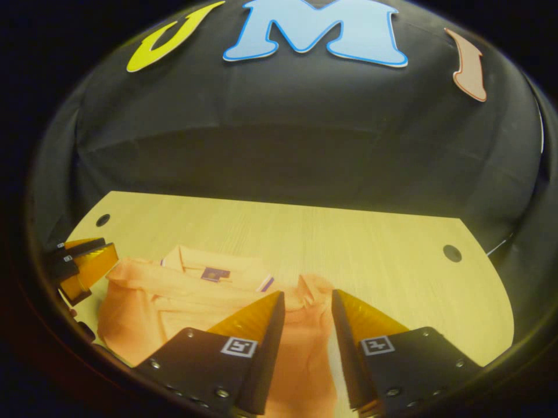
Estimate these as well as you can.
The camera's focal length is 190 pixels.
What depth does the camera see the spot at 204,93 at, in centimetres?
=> Maybe 28.6 centimetres.
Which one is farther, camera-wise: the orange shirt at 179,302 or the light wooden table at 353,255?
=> the light wooden table
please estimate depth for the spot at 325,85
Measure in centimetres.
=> Depth: 25.4 centimetres.
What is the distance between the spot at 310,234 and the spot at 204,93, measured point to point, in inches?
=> Just about 15.0 inches.
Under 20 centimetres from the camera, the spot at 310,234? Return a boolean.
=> False
